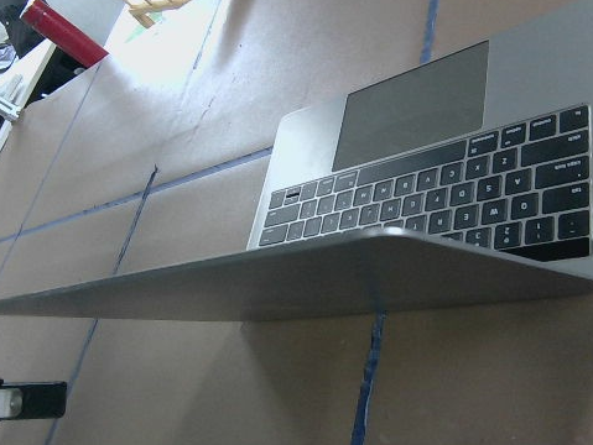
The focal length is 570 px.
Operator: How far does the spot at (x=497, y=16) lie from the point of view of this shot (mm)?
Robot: 451 millimeters.
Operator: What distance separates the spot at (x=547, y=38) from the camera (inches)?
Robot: 15.5 inches.
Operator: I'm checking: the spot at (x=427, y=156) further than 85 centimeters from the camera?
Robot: No.
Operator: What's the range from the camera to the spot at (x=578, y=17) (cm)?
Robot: 38.4 centimeters.
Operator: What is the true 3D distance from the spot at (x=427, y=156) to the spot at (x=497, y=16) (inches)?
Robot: 5.3 inches.
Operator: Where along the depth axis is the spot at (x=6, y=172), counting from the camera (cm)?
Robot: 128.3 centimeters.
